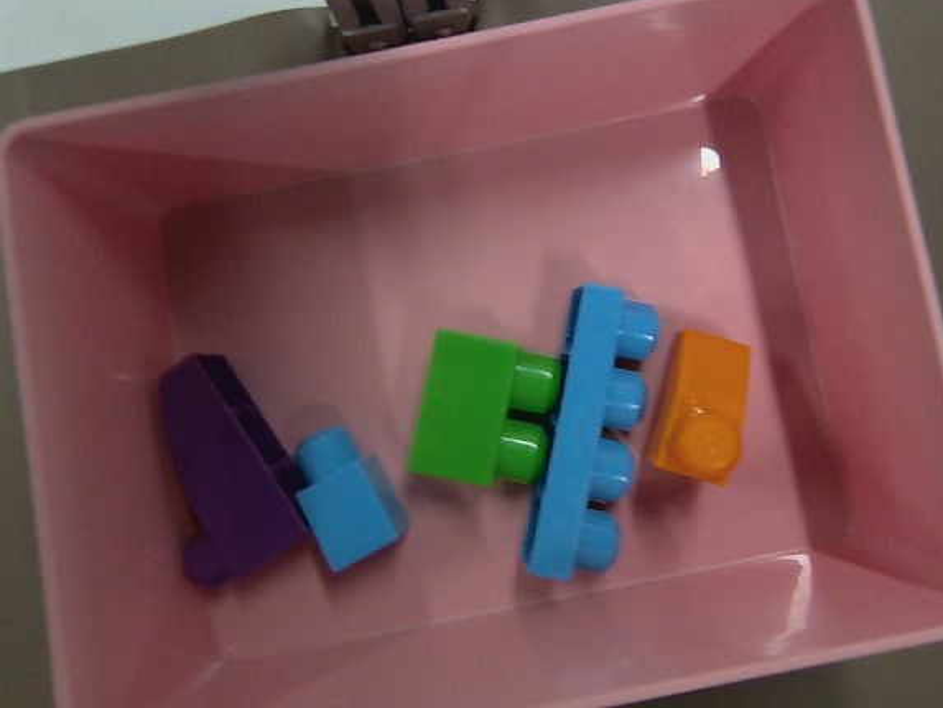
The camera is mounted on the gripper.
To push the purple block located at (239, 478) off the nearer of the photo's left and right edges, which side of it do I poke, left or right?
right
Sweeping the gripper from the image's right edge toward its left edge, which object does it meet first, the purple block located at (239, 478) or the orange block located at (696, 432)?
the orange block
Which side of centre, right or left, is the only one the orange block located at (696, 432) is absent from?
left
